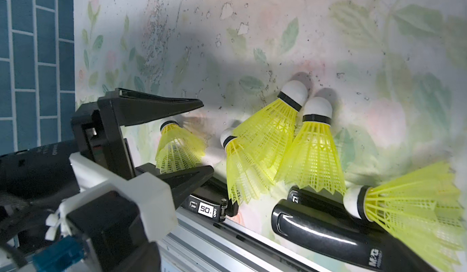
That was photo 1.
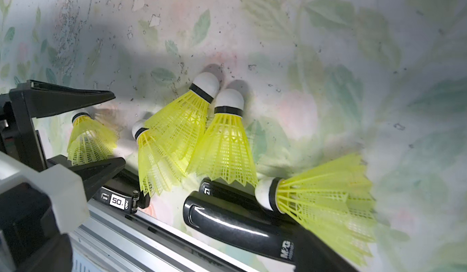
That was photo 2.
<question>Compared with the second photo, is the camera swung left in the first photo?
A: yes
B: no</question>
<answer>A</answer>
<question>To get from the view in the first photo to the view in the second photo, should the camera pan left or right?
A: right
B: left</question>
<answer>A</answer>
